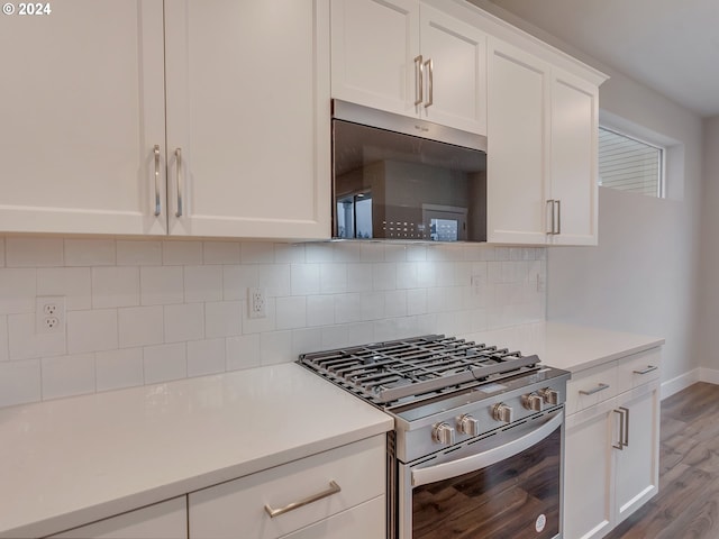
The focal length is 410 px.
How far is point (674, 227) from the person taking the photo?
3.82 meters

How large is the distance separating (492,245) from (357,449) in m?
1.44

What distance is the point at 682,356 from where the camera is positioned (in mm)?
3990

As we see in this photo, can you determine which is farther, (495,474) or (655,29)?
(655,29)

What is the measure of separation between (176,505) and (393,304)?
1246 mm

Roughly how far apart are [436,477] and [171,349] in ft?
3.04

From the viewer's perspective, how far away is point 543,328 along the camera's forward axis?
2.37m

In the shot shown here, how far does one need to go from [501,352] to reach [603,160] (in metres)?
2.52

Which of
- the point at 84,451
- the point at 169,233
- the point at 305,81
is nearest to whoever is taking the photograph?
the point at 84,451

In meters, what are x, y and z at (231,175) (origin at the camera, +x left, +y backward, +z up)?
(0.36, -1.15, 0.26)

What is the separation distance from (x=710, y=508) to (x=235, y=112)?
3006 millimetres

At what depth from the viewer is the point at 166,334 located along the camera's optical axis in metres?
1.37

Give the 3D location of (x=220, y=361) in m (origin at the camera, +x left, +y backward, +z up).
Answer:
(0.49, -1.46, -0.33)

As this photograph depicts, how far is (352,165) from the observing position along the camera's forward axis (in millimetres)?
1331

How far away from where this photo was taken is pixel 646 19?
2400 mm

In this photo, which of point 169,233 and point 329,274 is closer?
point 169,233

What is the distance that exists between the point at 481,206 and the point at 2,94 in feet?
4.89

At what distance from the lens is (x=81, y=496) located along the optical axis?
2.43 ft

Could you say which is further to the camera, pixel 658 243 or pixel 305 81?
pixel 658 243

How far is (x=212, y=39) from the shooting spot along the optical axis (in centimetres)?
111

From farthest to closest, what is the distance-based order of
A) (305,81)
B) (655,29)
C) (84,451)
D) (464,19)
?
(655,29) → (464,19) → (305,81) → (84,451)

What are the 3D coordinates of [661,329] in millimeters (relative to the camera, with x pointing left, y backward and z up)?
(-2714, -3693, -541)

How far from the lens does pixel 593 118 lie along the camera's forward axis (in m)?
2.22
